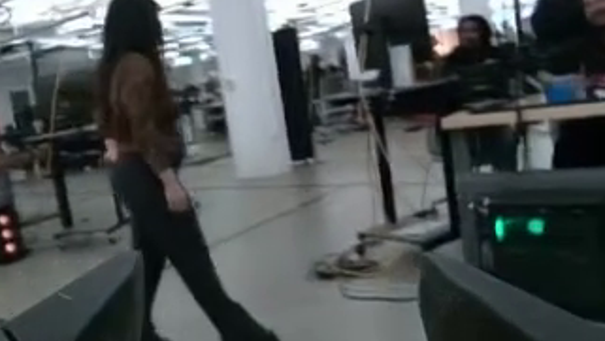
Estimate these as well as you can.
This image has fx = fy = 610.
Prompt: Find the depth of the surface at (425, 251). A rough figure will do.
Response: Close to 149 in.

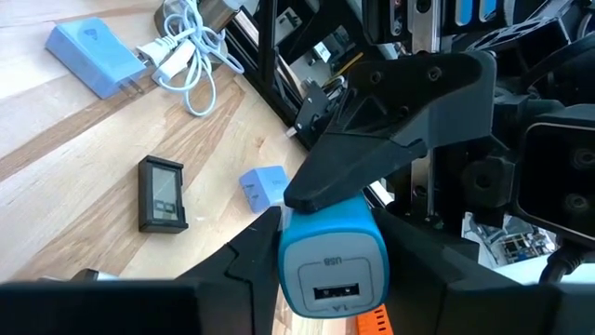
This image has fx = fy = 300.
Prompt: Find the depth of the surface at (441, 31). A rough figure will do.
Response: Close to 5 in.

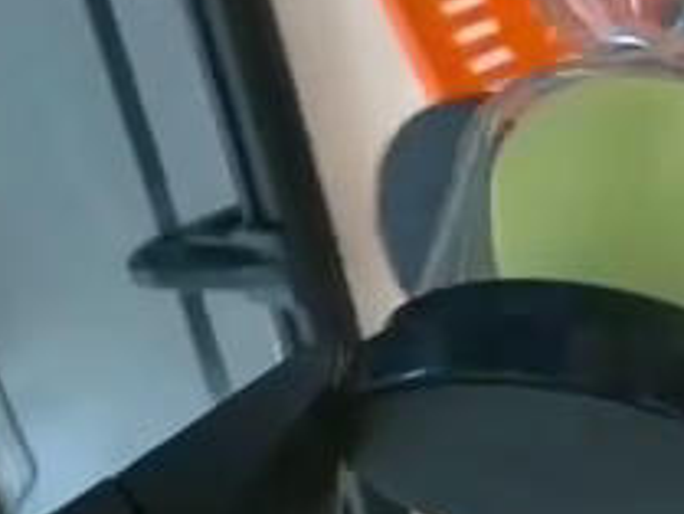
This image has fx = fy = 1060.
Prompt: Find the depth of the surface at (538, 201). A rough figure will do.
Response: Close to 4 in.

